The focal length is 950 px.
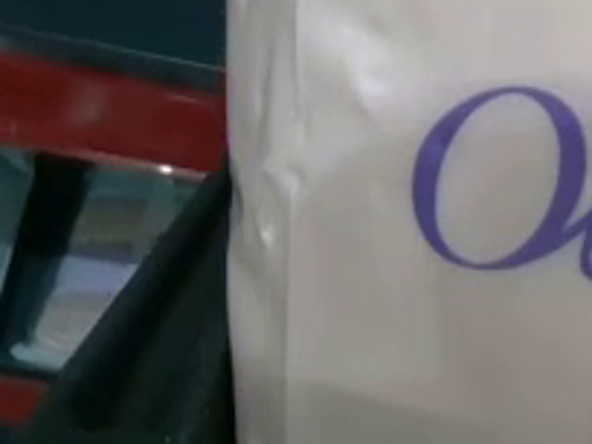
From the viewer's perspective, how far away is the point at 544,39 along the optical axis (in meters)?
0.069

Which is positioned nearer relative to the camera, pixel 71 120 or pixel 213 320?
pixel 213 320

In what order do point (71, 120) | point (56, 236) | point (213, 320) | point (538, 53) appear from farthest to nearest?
point (56, 236)
point (71, 120)
point (213, 320)
point (538, 53)

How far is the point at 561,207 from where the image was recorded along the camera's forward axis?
73 mm

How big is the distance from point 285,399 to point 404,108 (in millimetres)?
29

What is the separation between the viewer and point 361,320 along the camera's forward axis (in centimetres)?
8.1

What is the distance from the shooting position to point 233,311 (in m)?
0.090

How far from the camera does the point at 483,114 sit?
72 mm

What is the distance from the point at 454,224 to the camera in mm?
75

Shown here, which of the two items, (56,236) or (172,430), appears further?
(56,236)

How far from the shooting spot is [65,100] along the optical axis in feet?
1.290

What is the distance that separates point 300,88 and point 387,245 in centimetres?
1.4

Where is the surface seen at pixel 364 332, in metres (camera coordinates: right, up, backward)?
(0.006, -0.009, -0.081)

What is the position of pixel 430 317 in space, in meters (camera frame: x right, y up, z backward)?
(0.012, -0.008, -0.079)

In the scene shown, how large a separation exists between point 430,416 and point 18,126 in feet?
1.155

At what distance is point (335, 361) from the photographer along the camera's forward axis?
0.083 m

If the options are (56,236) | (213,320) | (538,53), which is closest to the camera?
(538,53)

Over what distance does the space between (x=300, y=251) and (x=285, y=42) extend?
0.017m

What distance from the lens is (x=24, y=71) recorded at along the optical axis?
39.1 centimetres

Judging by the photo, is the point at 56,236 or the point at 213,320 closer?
the point at 213,320

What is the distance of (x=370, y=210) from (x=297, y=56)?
0.045 feet

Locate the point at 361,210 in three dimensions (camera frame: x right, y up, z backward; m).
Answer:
(0.006, 0.001, -0.078)
